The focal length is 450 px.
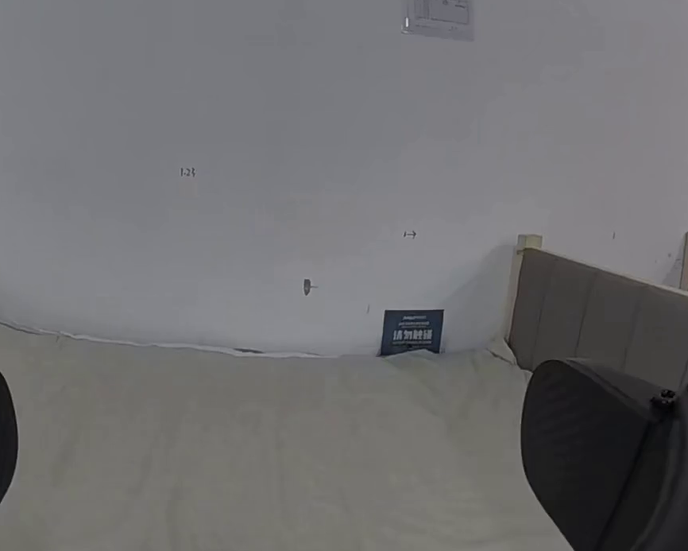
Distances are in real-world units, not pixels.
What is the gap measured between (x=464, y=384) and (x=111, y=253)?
952 mm

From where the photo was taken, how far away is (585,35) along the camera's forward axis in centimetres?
120.3

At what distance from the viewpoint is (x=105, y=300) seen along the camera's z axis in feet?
3.709

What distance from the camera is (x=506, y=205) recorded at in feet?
4.163

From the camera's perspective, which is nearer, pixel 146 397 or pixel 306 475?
pixel 306 475

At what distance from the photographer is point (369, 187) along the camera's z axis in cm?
118.6

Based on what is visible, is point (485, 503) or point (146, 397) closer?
point (485, 503)

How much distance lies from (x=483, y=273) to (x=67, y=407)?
1.098m

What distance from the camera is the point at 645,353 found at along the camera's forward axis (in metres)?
0.722

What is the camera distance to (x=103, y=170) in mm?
1055

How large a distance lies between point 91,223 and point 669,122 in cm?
192.9

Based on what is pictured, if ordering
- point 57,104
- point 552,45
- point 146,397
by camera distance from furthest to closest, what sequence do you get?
1. point 552,45
2. point 57,104
3. point 146,397

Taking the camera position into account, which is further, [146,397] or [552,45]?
[552,45]

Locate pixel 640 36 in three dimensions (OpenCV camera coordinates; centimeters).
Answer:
(110.0, -74.1, 124.1)

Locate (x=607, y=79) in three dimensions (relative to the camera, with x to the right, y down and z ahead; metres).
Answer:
(0.900, -0.572, 1.249)

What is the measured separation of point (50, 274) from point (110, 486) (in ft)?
2.514

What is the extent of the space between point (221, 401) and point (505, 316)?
2.684ft

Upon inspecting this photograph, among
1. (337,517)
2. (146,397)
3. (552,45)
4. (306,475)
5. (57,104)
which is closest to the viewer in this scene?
(337,517)

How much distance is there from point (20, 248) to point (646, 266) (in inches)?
79.48

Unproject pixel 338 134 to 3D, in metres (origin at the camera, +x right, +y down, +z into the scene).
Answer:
(-0.012, -0.365, 1.141)

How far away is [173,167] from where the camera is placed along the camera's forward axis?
3.563 feet

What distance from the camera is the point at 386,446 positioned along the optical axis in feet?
2.630

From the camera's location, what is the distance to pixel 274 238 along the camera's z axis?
1.173m
